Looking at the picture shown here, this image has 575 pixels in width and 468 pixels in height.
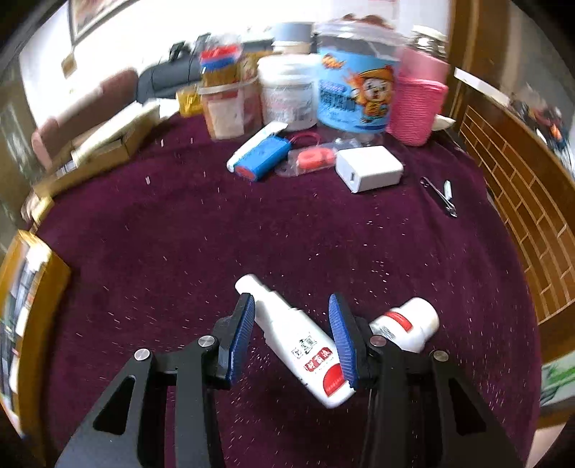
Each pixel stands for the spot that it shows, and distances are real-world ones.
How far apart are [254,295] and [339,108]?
22.5cm

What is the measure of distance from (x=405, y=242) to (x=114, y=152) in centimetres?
41.6

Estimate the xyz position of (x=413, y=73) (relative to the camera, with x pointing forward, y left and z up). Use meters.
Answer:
(0.175, -0.151, 0.206)

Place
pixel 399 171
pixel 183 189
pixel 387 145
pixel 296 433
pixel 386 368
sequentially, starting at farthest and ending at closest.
pixel 387 145 → pixel 183 189 → pixel 399 171 → pixel 296 433 → pixel 386 368

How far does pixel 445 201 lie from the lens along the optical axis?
0.195 m

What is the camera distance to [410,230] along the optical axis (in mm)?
184

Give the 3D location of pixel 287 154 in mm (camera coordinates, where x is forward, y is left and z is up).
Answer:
(237, 1, 101)

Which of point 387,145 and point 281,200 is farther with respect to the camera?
point 387,145

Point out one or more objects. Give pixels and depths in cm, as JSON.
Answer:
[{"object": "white jar", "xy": [287, 97], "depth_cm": 24.2}, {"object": "blue tub", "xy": [352, 94], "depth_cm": 19.7}, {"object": "red label", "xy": [318, 360], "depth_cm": 10.3}, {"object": "pink cup", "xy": [417, 104], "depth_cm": 20.7}, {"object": "blue gadget", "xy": [262, 162], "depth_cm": 22.0}, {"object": "white charger", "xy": [370, 169], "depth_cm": 19.6}]

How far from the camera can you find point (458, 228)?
0.596ft

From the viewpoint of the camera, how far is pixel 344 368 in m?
0.078

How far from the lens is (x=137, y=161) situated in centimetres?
27.8

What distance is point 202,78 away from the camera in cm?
21.3

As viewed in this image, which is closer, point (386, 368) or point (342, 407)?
point (386, 368)

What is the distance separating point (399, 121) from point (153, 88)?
156.3cm

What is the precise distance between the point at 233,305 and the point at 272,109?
0.250 m

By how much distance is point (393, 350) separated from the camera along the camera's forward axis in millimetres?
69

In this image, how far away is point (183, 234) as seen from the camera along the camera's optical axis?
0.190m
